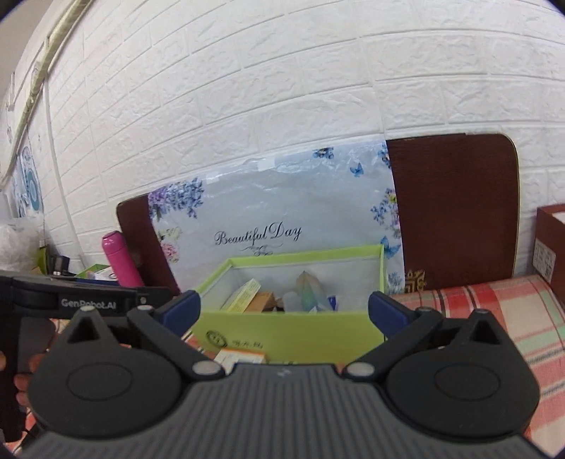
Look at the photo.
Depth estimate for the spot at 316,286, please. (in millimetres) Number only.
Answer:
415
So how far is the spot at 275,34 from the spot at 340,134? (in millimetres) Number only.
Answer:
202
What's the camera depth reading for the spot at 311,106? (in millimetres) Number only.
Answer:
372
Tell me the distance from the camera to the spot at 220,113. (in millimetres) Number only.
Answer:
425
How far does the spot at 340,134 lie from the point of view of this shot? (in millimetres) Number only.
Answer:
374
How far back from the lens is the spot at 275,34? (in millimetres) Number only.
Answer:
342
600 millimeters: is the spot at 370,154 farther than that from the camera?
Answer:
nope
How far away does the spot at 228,29 sit from the point where this was shot? (in millimetres) Number only.
Answer:
360
